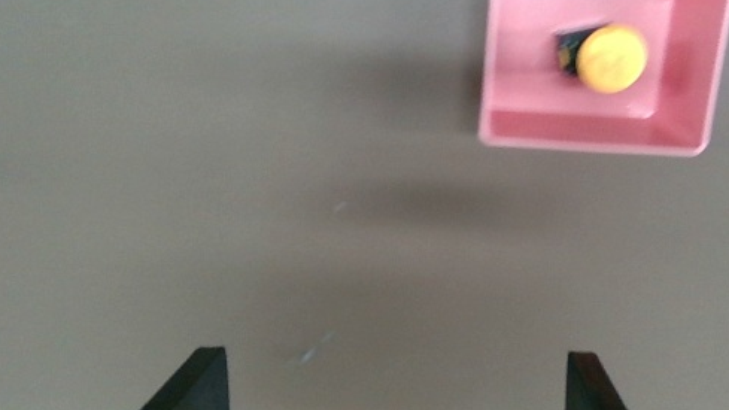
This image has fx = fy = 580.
Operator: Looking at the image, is the pink bin seen at (537, 108) situated on the gripper's left or right? Reply in plain English.
Robot: Right, I think.
Operator: Looking at the image, is the yellow button seen at (610, 60) situated on the gripper's left or right? Reply in plain English.
Robot: Right, I think.
Operator: What is the up/down distance the TCP must travel in the tool frame to align with the pink bin seen at (537, 108) in cm? Reply in plain English.
Robot: The pink bin seen at (537, 108) is 6 cm up.
Operator: Does the TCP fall short of the pink bin seen at (537, 108) after 39 cm along its heading?
Robot: No
